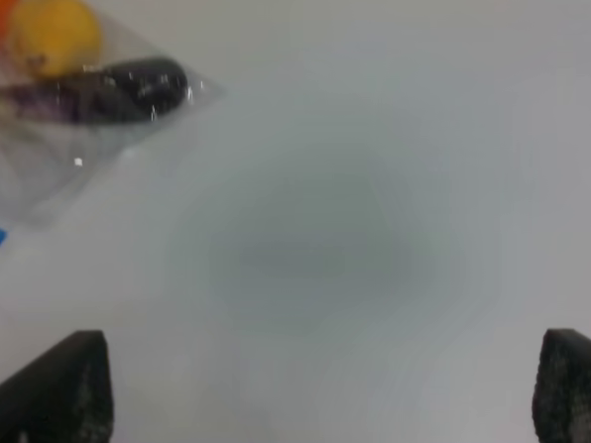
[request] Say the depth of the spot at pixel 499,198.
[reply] 47.5 centimeters
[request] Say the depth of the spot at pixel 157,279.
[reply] 42.5 centimeters
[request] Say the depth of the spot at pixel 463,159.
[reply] 49.7 centimeters
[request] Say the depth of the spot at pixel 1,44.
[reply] 51.4 centimeters
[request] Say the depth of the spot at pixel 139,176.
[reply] 47.7 centimeters
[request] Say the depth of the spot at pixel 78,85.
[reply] 50.5 centimeters
